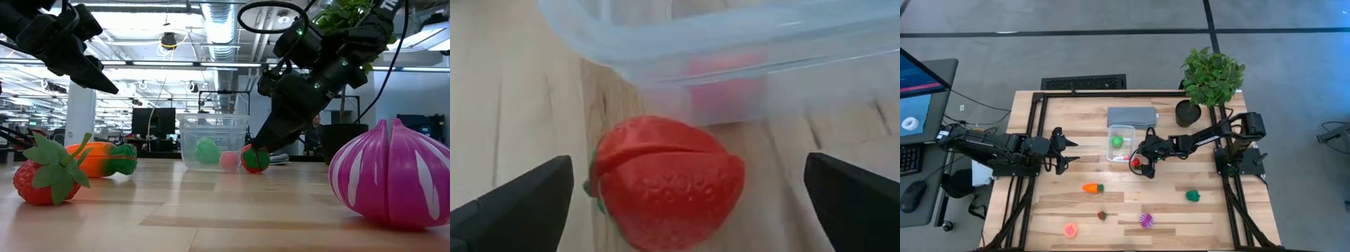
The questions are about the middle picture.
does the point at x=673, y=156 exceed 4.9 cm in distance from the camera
Yes
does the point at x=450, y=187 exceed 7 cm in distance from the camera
Yes
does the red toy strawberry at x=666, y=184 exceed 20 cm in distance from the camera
No
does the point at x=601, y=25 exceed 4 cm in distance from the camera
Yes
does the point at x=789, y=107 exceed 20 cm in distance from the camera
No
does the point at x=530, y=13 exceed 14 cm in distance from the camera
Yes
